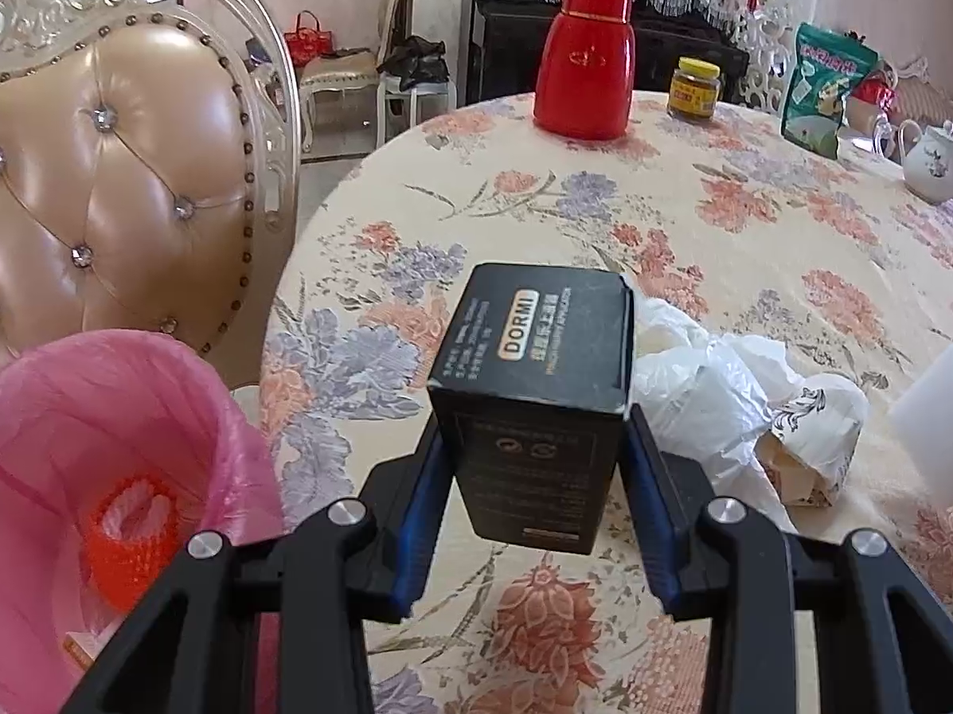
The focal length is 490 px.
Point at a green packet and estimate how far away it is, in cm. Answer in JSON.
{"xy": [833, 60], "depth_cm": 72.5}
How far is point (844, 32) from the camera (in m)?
2.970
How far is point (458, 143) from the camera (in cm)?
58.1
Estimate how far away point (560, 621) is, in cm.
17.2
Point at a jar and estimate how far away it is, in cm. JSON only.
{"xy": [697, 79], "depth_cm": 76.8}
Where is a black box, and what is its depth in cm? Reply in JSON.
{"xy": [533, 366], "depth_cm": 9.3}
